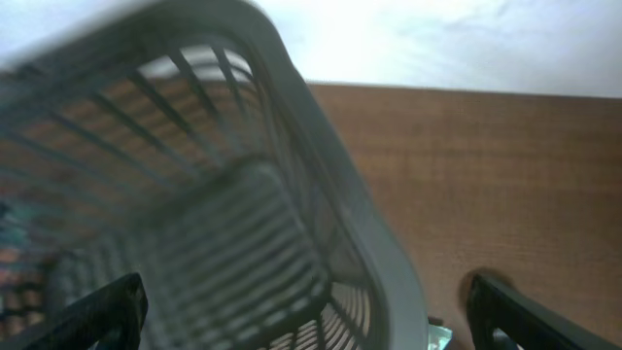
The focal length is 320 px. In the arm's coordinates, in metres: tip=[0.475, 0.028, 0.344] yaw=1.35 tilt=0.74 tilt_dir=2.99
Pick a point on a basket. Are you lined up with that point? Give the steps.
Basket: at (182, 179)
Where the gripper would land if lowered straight down: (325, 277)
Error right in the image ≈ -0.204 m
Error up in the image ≈ 0.134 m
Image right, in the arm's axes = (cos(yaw), sin(yaw)) = (cos(1.35), sin(1.35)) = (0.219, 0.976)
Image up, in the arm's axes = (-sin(yaw), cos(yaw)) = (-0.976, 0.219)
Move = error right * image right + error up * image up = -0.204 * (0.219, 0.976) + 0.134 * (-0.976, 0.219) = (-0.175, -0.170) m
Target = tip + move = (0.475, 0.028) + (-0.175, -0.170) = (0.300, -0.142) m
Distance to move = sqrt((-0.175)^2 + (-0.170)^2) = 0.244 m
Lined up (within 0.02 m)? 0.244 >= 0.02, so no
